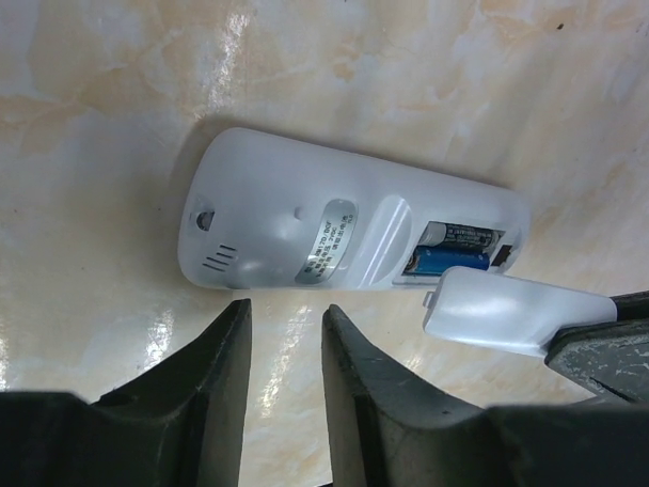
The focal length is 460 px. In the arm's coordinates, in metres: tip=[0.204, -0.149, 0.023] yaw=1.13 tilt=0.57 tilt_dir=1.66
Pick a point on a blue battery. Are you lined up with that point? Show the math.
Blue battery: pixel (430, 261)
Going straight down, the gripper lands at: (263, 292)
Gap right in the picture ≈ 0.054 m
Gap up in the picture ≈ 0.010 m
Picture right, in the arm's axes = (cos(yaw), sin(yaw)) = (cos(1.13), sin(1.13)) = (0.427, 0.904)
Picture up, in the arm's axes = (-sin(yaw), cos(yaw)) = (-0.904, 0.427)
Move = gap right × picture right + gap up × picture up = 0.054 × (0.427, 0.904) + 0.010 × (-0.904, 0.427) = (0.014, 0.053) m
Goal = tip + move = (0.204, -0.149) + (0.014, 0.053) = (0.218, -0.096) m
Distance to move = √(0.014² + 0.053²) = 0.055 m
Lined up (within 0.02 m)? 0.055 ≥ 0.02, so no
